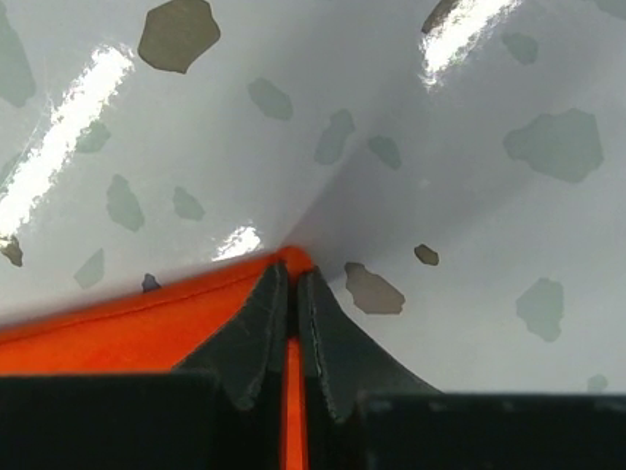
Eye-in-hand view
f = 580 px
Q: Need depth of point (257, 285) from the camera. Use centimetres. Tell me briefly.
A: The depth of point (257, 285) is 12.8 cm.
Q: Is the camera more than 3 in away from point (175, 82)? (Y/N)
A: Y
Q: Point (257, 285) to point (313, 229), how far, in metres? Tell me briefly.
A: The segment joining point (257, 285) and point (313, 229) has a length of 0.024 m.
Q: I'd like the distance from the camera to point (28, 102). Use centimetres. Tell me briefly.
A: Point (28, 102) appears at a camera distance of 12.9 cm.
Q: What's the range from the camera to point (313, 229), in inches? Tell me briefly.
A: Measured from the camera, point (313, 229) is 5.7 in away.
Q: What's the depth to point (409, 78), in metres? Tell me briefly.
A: Relative to the camera, point (409, 78) sits at a depth of 0.122 m.
